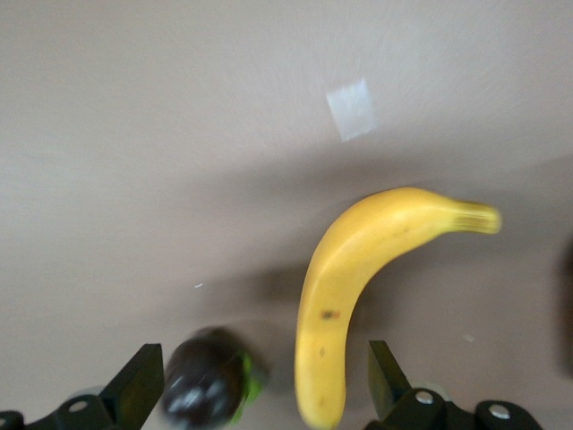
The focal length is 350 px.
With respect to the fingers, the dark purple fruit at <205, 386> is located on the left.
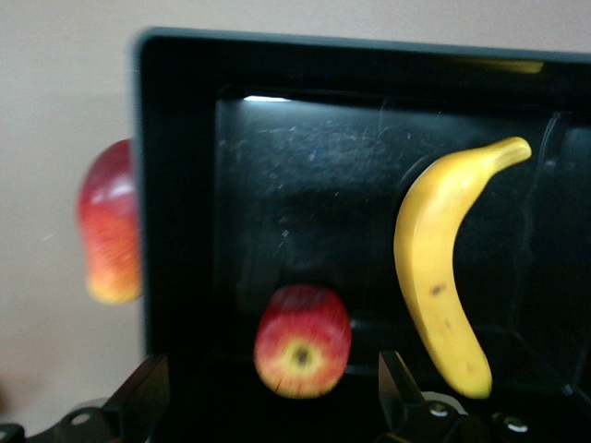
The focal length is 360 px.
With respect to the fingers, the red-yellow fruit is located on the left.
